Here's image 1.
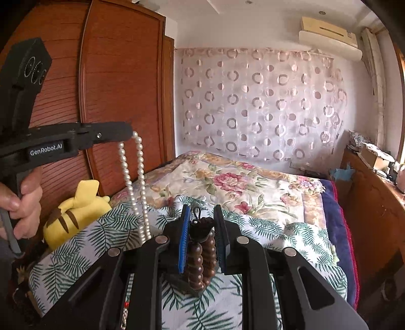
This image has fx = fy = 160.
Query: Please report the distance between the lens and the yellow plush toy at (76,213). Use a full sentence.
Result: The yellow plush toy at (76,213) is at a depth of 50.5 centimeters.
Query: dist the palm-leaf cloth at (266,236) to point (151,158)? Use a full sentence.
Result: distance from the palm-leaf cloth at (266,236) to point (151,158) is roughly 107.5 centimeters
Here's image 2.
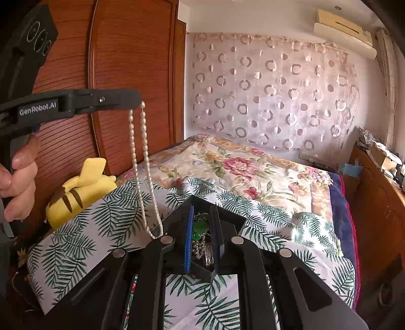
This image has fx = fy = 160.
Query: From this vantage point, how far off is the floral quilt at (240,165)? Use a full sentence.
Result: Relative to the camera, the floral quilt at (240,165) sits at a depth of 113.1 centimeters.
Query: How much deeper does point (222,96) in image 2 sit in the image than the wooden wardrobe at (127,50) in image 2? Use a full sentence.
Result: How much farther point (222,96) in image 2 is than the wooden wardrobe at (127,50) in image 2 from the camera: 124.2 centimeters.
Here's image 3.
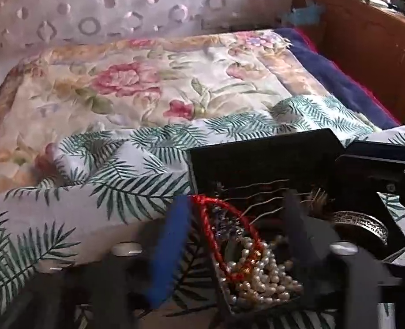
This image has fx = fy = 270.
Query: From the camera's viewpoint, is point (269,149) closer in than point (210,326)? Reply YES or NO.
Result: NO
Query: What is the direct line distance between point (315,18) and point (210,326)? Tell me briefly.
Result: Going straight from point (315,18) to point (210,326) covers 189.1 centimeters.
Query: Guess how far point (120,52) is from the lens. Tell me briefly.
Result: The distance between the lens and point (120,52) is 110.6 centimeters.
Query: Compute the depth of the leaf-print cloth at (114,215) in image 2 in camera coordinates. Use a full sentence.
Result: The distance between the lens and the leaf-print cloth at (114,215) in image 2 is 33.4 centimeters.
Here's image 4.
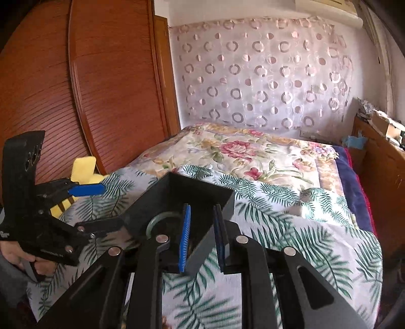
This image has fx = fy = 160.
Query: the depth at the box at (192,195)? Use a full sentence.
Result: From the lens, the box at (192,195) is about 26.4 centimeters away.
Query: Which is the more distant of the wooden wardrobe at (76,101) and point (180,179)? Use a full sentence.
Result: When the wooden wardrobe at (76,101) and point (180,179) are compared by camera distance, the farther is the wooden wardrobe at (76,101).
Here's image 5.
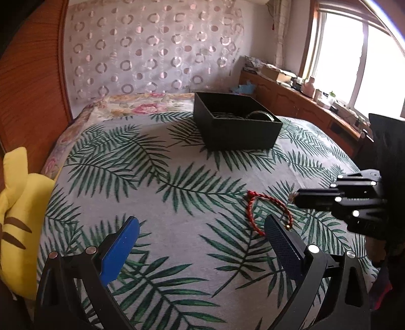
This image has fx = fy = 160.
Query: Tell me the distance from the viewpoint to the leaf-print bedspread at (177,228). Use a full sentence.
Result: The leaf-print bedspread at (177,228) has a depth from the camera of 14.5 centimeters.
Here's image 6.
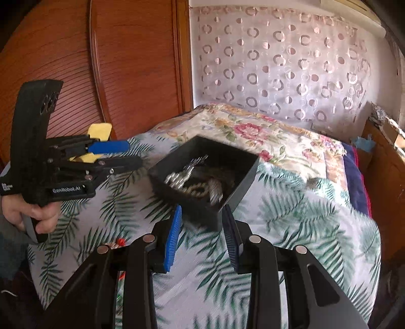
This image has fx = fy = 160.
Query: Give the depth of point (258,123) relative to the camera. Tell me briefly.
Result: The picture puts point (258,123) at a depth of 114.9 centimeters.
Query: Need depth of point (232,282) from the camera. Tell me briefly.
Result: The camera's distance to point (232,282) comes out to 14.5 centimeters.
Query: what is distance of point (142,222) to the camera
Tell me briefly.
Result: Along the camera's viewing axis, point (142,222) is 21.7 centimeters out.
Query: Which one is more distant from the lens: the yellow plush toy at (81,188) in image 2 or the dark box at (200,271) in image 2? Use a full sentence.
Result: From the camera's viewpoint, the farther of the yellow plush toy at (81,188) in image 2 and the dark box at (200,271) in image 2 is the yellow plush toy.
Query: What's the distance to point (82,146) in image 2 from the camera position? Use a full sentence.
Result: In camera coordinates, point (82,146) in image 2 has a depth of 70.2 centimeters.
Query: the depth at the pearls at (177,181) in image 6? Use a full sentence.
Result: The camera's distance to the pearls at (177,181) in image 6 comes out to 25.5 centimeters.
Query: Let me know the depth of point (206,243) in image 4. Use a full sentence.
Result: The distance from the camera to point (206,243) in image 4 is 17.3 centimeters.
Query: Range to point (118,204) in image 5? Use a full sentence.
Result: From where the picture was taken, point (118,204) in image 5 is about 15.3 centimeters away.
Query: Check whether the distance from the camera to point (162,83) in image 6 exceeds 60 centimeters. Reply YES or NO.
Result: YES
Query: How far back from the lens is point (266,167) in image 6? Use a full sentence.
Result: The estimated depth of point (266,167) in image 6 from the camera is 71.2 centimeters.
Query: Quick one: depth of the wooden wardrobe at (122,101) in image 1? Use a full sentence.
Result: The camera's distance to the wooden wardrobe at (122,101) in image 1 comes out to 88.2 centimeters.
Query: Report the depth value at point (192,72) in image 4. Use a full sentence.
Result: Relative to the camera, point (192,72) in image 4 sits at a depth of 183.2 centimeters.
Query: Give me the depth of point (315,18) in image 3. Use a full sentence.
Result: The z-distance from the camera to point (315,18) in image 3 is 152.2 centimeters.
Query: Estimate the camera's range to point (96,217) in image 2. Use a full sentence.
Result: Seen from the camera, point (96,217) in image 2 lies at a depth of 32.1 centimeters.
